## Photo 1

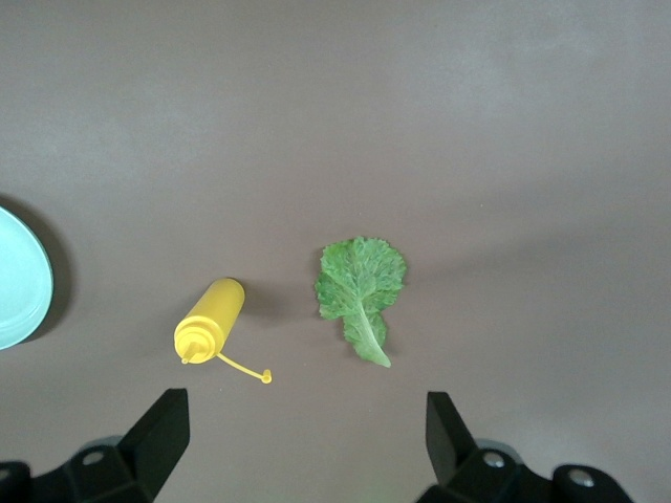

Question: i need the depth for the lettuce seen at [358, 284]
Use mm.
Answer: 514

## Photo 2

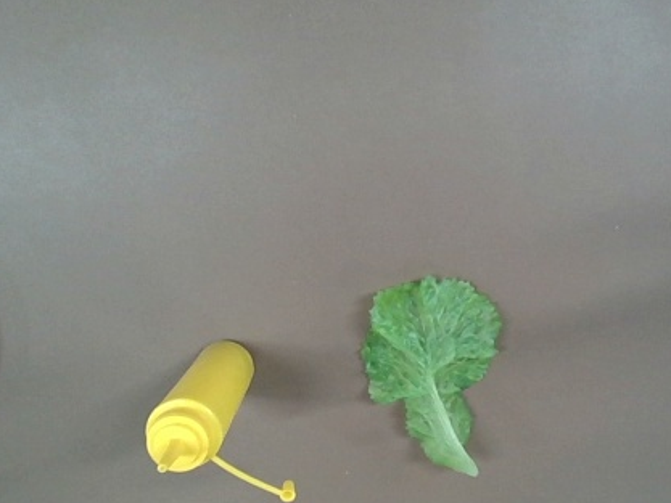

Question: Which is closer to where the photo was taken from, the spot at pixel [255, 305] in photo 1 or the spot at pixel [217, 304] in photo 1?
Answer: spot at pixel [217, 304] in photo 1

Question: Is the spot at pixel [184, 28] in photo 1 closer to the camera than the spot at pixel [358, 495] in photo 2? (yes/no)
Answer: Yes

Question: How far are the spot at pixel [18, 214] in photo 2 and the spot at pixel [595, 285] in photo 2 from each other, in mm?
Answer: 472

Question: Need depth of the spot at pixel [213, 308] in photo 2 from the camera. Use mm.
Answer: 523

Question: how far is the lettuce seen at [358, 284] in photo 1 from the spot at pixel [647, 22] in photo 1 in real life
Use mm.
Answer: 465

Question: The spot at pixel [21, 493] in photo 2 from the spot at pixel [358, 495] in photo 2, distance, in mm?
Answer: 294

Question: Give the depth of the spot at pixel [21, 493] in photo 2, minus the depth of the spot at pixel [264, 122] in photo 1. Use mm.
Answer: 77

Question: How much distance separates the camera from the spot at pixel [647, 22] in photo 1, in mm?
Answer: 480

